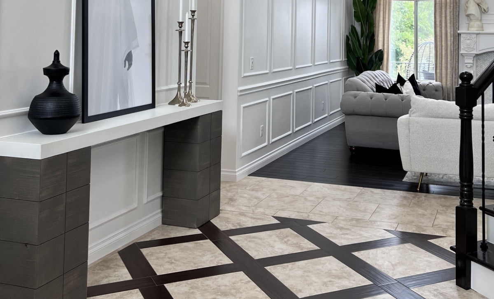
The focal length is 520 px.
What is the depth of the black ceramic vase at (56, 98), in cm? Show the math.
Endpoints: (58, 51), (32, 124)
True span: about 34.3 cm
Apparent span = sqrt((58 - 32)^2 + (124 - 51)^2) = 77 px
Depth = focal length * true span / apparent span = 520 * 34.3 / 77 = 231.6 cm
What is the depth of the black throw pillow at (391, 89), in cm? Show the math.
Endpoints: (375, 91), (401, 91)
True span: about 32.5 cm
Apparent span = 401 - 375 = 26 px
Depth = focal length * true span / apparent span = 520 * 32.5 / 26 = 650.0 cm
